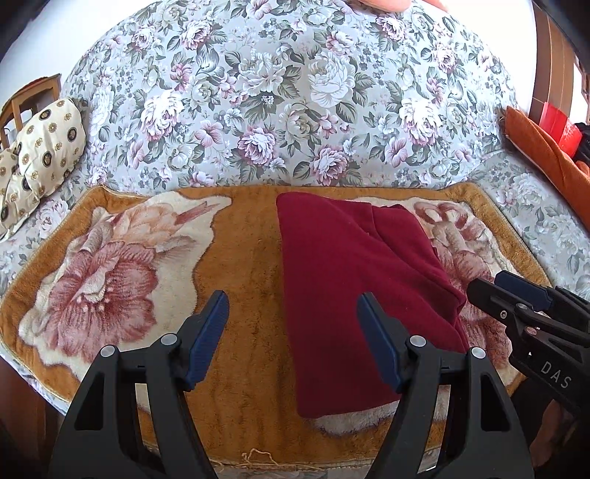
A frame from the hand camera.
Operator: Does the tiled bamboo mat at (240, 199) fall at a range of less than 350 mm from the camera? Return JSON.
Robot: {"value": null}
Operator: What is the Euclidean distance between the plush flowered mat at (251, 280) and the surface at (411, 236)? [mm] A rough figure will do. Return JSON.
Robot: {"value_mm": 200}
